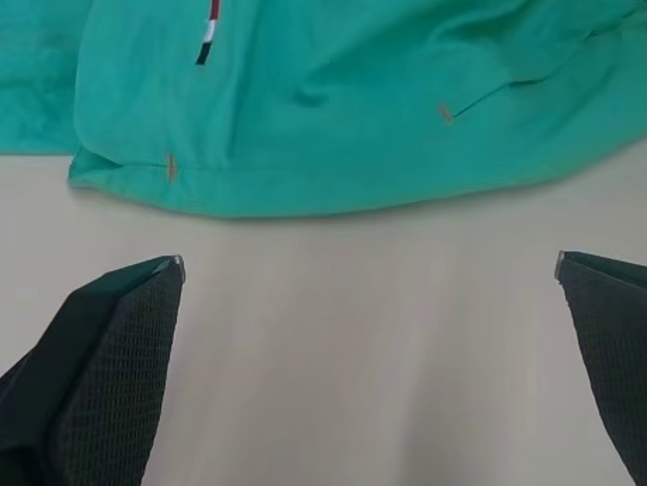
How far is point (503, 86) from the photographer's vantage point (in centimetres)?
21.2

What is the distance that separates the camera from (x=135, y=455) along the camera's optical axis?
0.255ft

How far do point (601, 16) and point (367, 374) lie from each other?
0.591 feet

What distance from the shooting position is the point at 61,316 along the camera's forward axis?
0.241 ft

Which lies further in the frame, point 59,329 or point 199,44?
point 199,44

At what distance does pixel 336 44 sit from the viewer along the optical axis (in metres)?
0.210

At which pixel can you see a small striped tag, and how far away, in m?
(209, 28), 0.213 m

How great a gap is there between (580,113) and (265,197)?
123mm

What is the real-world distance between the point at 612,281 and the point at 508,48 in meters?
0.162

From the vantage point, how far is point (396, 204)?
197 millimetres

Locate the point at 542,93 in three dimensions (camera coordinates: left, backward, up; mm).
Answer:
(-86, -213, 58)

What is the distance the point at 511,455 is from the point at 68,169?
178 millimetres

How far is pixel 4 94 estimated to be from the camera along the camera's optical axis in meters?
0.214

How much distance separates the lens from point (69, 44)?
8.99 inches

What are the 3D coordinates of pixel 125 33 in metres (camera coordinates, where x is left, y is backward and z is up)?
(0.077, -0.214, 0.082)

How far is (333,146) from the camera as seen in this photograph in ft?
0.669

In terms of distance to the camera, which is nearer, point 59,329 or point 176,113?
point 59,329
